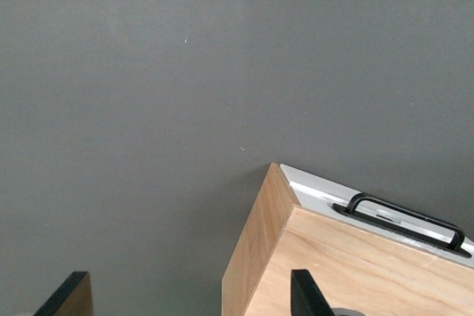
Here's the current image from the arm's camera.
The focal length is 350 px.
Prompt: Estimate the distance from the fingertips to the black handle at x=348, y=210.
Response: Approx. 35.6 centimetres.

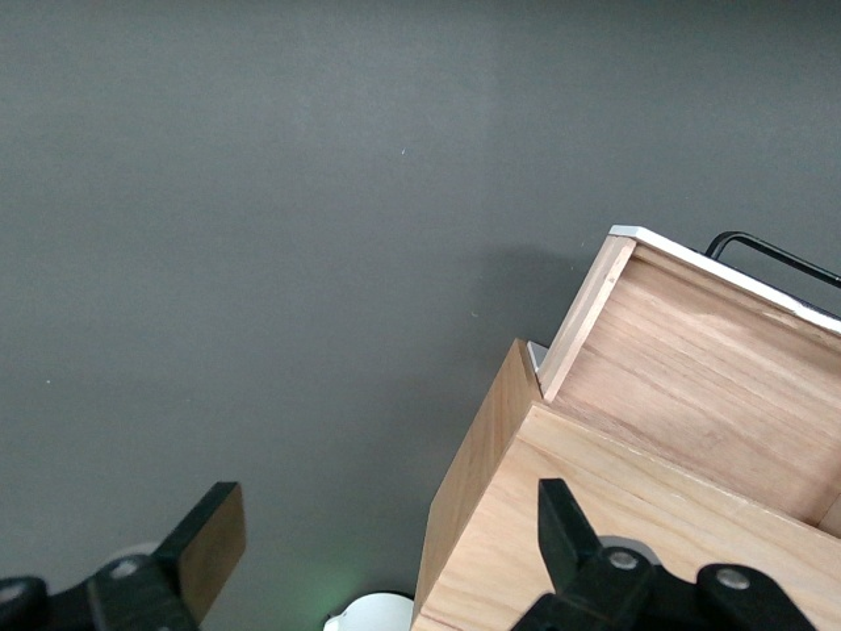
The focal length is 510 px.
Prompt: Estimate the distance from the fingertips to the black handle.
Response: Approx. 39.1 centimetres.

